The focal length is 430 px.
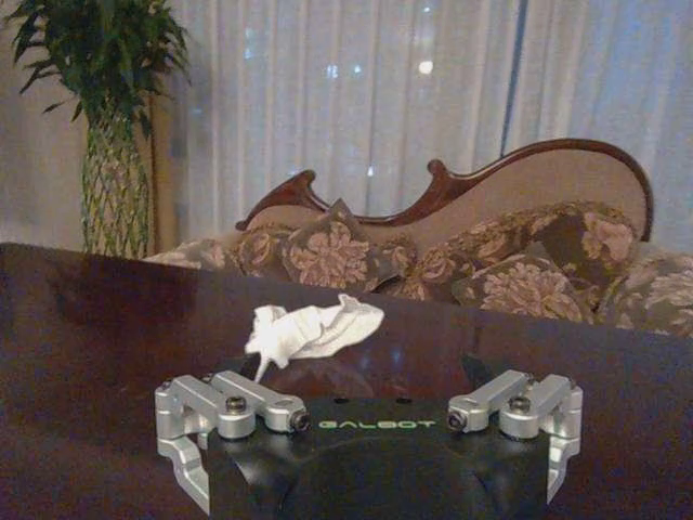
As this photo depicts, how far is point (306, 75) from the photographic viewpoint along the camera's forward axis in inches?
95.07

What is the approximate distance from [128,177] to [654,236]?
2682 millimetres

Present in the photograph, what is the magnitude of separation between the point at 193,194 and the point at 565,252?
7.334ft

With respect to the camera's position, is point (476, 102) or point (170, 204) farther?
point (170, 204)

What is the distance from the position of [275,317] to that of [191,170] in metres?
2.571

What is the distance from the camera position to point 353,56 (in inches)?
91.41

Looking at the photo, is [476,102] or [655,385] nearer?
[655,385]

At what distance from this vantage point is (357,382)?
377mm

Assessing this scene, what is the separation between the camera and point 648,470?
0.939 ft

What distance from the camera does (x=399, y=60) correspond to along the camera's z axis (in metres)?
2.264

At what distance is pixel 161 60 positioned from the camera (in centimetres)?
208.6

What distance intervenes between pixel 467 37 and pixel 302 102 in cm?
94.8

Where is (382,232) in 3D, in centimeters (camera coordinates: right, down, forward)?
(17.4, -12.9, 180.2)

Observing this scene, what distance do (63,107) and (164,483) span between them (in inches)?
119.85

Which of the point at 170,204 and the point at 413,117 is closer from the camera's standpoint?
the point at 413,117

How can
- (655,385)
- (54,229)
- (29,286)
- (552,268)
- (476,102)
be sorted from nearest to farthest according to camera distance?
(655,385) → (29,286) → (552,268) → (476,102) → (54,229)

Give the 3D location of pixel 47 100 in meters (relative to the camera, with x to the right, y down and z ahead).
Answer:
(-1.766, -0.975, 2.514)

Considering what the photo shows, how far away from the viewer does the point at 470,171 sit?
229.8cm

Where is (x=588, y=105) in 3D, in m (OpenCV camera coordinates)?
(1.234, -0.787, 2.101)

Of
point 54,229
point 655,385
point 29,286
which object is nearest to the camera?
point 655,385

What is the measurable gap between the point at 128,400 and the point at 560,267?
140.5cm

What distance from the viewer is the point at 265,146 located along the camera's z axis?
2.584m

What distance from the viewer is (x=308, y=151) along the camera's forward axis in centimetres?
252.3
